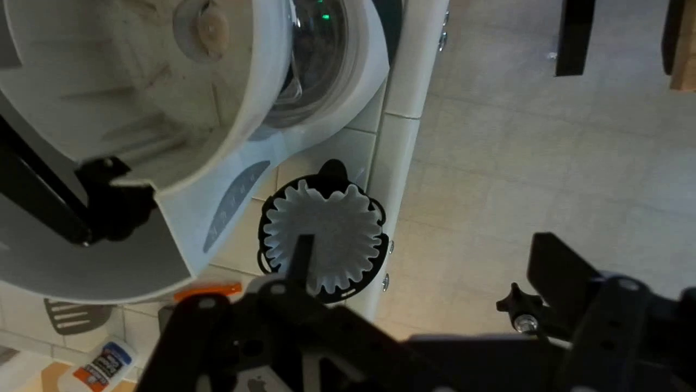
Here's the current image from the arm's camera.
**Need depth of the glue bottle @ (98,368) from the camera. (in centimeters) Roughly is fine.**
58 cm

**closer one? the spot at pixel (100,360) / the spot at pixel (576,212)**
the spot at pixel (100,360)

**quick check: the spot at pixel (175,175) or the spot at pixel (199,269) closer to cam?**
the spot at pixel (175,175)

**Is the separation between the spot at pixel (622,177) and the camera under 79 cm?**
nope

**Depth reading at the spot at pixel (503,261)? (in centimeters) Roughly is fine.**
153 cm

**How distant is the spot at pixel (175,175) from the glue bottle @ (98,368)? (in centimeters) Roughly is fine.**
55 cm

